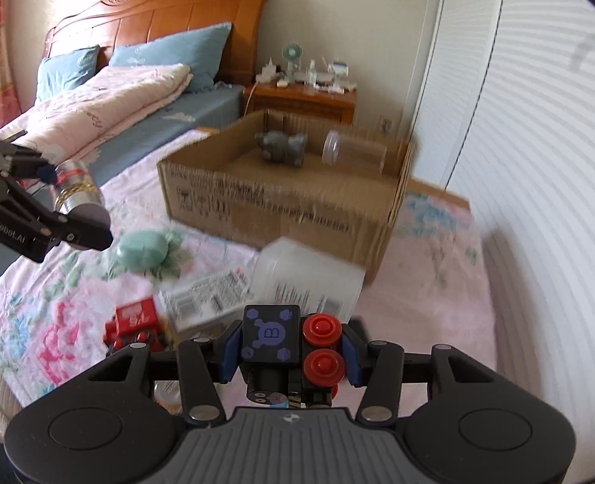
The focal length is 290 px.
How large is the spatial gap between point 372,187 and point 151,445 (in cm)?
40.1

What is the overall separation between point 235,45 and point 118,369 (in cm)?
146.8

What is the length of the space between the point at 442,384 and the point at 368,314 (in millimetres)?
195

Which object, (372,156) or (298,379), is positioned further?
(372,156)

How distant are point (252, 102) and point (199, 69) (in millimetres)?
289

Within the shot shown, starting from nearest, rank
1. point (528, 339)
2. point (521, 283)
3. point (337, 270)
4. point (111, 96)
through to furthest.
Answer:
point (337, 270)
point (528, 339)
point (521, 283)
point (111, 96)

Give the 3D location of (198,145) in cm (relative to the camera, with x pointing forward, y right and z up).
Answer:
(34.2, -12.4, 12.3)

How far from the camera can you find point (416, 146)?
1277 mm

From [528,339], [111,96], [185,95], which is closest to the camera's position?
[528,339]

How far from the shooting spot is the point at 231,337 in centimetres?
11.5

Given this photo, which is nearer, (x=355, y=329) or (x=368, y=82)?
(x=355, y=329)

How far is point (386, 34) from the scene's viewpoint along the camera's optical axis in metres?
1.150

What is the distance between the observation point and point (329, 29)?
118.4 centimetres

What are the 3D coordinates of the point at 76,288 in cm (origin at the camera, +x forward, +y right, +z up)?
(24.2, -23.3, -4.4)

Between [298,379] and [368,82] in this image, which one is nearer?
[298,379]

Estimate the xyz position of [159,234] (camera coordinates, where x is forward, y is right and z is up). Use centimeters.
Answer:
(28.4, -14.5, 0.9)

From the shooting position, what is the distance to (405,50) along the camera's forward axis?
118.4 cm

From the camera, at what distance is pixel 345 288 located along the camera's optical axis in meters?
0.214

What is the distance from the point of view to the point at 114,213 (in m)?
0.335

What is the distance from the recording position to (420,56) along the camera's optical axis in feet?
3.823

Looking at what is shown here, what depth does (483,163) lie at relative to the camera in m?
0.562

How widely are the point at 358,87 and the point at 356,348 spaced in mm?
1556

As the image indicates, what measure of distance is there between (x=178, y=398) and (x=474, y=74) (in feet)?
3.168
